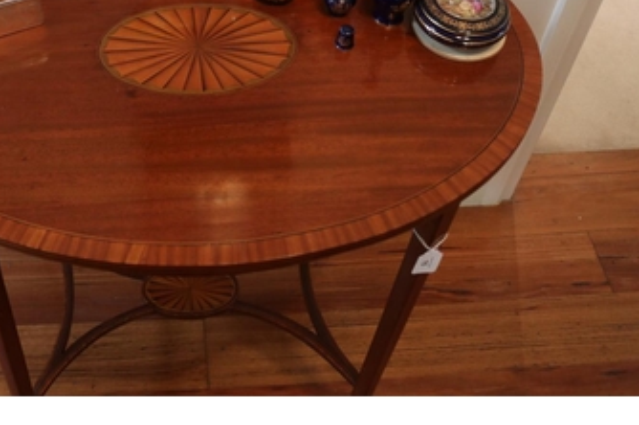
The spot at pixel x=29, y=39 has a depth from the camera of 1.45 m.
In camera coordinates, the floral painted lid at x=463, y=12 has a depth of 1.41 m.
Comparing the spot at pixel x=483, y=334 and the spot at pixel x=253, y=215, the more distant object is the spot at pixel x=483, y=334.
